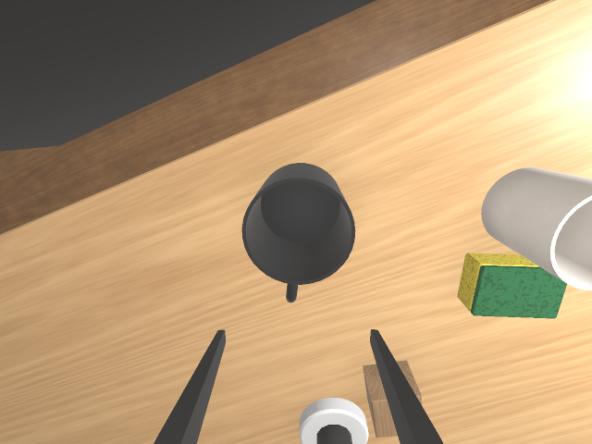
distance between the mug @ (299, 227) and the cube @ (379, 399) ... 8.2 inches
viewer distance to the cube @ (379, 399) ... 13.5 inches
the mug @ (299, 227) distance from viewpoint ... 13.2 inches
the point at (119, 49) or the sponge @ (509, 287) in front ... The sponge @ (509, 287)
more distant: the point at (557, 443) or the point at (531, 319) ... The point at (557, 443)
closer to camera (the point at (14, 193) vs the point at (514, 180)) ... The point at (514, 180)
